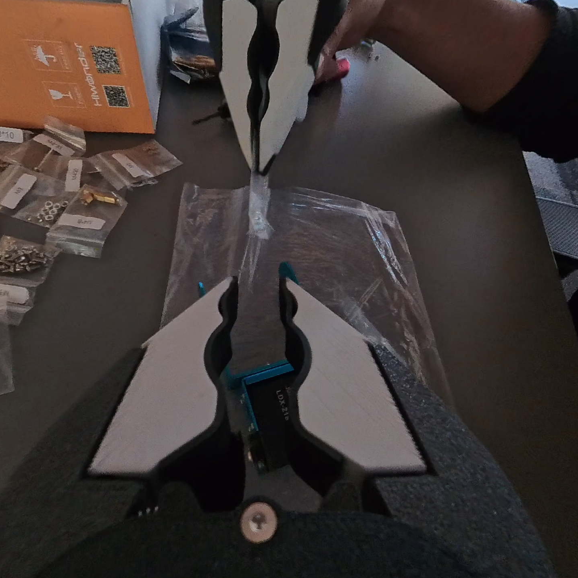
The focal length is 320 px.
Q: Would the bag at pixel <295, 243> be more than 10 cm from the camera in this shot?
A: yes
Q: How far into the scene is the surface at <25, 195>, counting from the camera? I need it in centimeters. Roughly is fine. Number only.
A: 23
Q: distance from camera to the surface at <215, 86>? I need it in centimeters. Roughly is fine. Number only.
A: 34
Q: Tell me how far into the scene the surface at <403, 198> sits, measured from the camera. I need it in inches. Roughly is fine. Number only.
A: 12
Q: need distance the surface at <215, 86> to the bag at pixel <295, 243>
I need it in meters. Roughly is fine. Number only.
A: 0.21
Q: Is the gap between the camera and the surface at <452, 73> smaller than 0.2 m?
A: no
